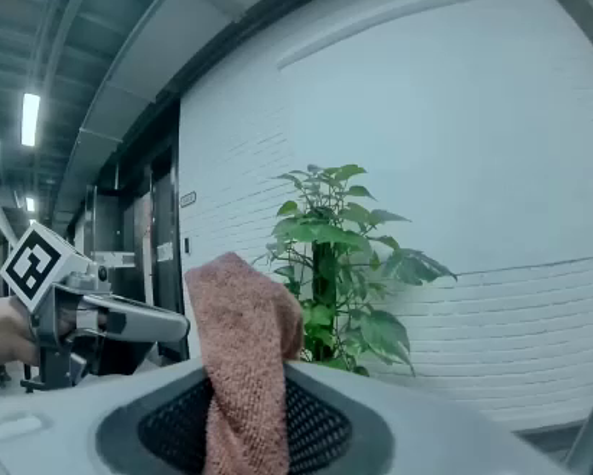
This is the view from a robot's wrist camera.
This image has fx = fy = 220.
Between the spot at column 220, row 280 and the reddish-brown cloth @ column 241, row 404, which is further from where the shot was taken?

The spot at column 220, row 280

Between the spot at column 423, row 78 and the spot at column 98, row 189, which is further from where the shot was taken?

The spot at column 98, row 189

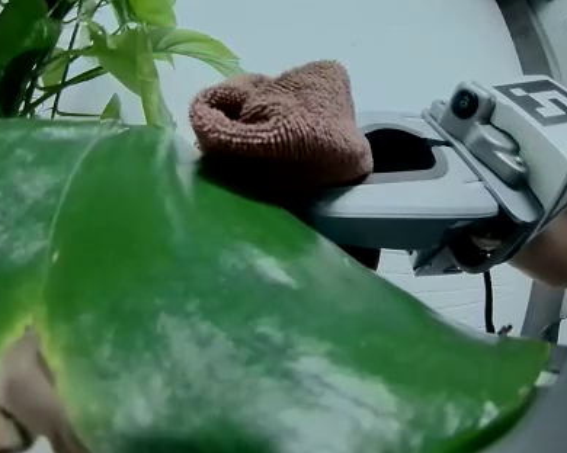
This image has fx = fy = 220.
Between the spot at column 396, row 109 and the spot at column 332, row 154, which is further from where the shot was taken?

The spot at column 396, row 109

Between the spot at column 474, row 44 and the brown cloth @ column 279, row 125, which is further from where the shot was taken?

The spot at column 474, row 44

